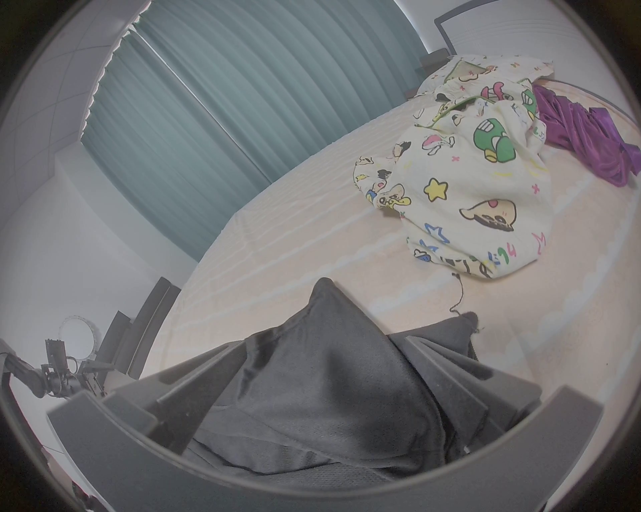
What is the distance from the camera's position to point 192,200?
1.629 meters

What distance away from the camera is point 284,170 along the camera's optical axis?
4.628 ft

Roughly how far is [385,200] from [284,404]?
222 mm

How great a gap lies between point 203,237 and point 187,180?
0.818 meters

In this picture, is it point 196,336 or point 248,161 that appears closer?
point 196,336

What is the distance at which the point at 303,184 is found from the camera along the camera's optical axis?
59.5 centimetres

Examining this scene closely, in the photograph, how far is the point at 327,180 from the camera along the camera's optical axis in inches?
18.40

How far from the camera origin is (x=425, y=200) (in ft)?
0.455

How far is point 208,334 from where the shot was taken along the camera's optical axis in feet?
0.974

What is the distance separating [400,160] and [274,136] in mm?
1410

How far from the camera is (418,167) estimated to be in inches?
5.79

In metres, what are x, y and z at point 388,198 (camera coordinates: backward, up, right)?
(-0.184, 0.066, 0.077)

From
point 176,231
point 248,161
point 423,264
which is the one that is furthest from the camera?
point 176,231

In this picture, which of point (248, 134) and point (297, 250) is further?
point (248, 134)

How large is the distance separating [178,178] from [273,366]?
2.159 metres

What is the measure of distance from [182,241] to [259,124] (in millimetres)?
1944

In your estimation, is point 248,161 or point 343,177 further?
point 248,161

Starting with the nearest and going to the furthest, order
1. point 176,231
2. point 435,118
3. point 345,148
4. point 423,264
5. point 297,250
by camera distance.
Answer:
point 423,264
point 435,118
point 297,250
point 345,148
point 176,231

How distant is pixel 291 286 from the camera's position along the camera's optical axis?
24.6 centimetres

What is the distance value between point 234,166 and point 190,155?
496 mm

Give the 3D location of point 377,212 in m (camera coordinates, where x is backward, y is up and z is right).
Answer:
(-0.240, 0.063, 0.083)

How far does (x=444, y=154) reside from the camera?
126mm

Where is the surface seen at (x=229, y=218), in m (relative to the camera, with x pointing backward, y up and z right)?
(-1.798, 0.427, -1.033)
